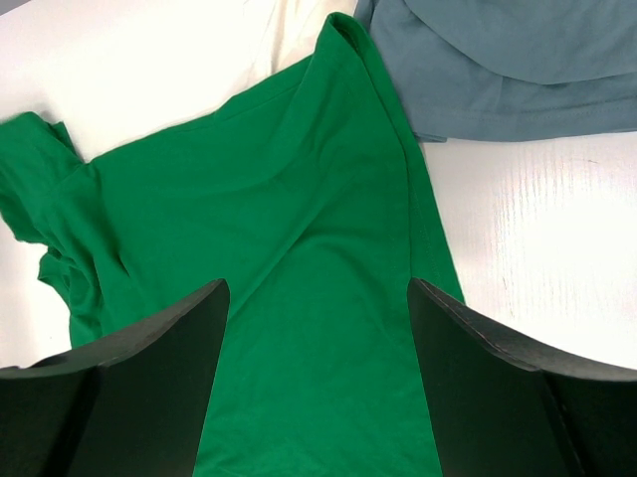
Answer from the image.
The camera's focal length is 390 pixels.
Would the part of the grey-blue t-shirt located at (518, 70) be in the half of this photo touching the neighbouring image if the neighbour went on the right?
yes
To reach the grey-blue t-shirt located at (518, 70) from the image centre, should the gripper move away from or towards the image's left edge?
away from
